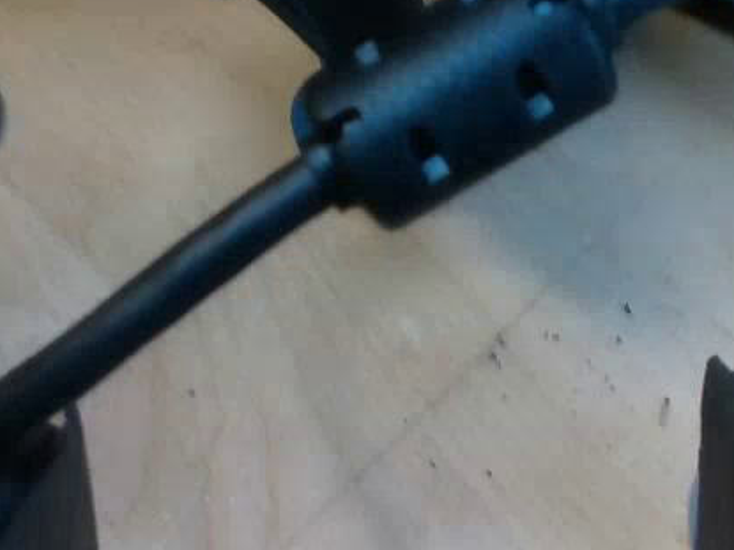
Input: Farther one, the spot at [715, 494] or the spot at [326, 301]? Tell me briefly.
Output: The spot at [326, 301] is more distant.
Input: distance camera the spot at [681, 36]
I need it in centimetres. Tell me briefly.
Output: Depth: 30.2 cm.
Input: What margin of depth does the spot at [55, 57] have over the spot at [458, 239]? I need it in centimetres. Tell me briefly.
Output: 7.1 cm behind.
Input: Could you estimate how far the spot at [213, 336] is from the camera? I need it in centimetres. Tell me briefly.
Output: 27.0 cm or so.
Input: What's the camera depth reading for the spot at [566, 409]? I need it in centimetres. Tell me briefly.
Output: About 24.1 cm from the camera.
